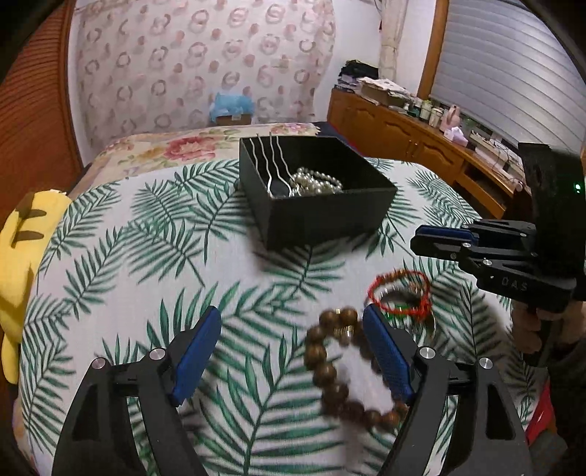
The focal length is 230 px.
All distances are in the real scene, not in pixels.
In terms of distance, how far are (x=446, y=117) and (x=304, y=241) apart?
1688mm

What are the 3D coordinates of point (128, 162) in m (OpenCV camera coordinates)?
(-0.772, -0.409, 0.789)

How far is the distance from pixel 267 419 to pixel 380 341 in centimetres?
8.3

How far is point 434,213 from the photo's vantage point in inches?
11.28

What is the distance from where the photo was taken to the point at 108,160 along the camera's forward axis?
76.2 cm

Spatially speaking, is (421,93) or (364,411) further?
(421,93)

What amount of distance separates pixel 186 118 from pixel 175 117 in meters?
0.11

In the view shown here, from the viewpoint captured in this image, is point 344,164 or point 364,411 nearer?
point 364,411

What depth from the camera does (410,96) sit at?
132.3 cm

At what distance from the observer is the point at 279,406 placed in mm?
113

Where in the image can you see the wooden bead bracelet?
(339, 370)

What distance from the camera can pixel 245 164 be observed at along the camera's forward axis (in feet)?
0.70

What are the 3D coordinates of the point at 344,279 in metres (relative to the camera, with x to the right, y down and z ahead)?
(0.044, 0.026, 0.186)

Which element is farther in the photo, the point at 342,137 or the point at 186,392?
the point at 342,137

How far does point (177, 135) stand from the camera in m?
1.05

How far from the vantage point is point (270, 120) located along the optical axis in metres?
1.88

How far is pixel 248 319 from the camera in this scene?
15.1cm

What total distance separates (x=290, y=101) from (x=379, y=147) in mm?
943
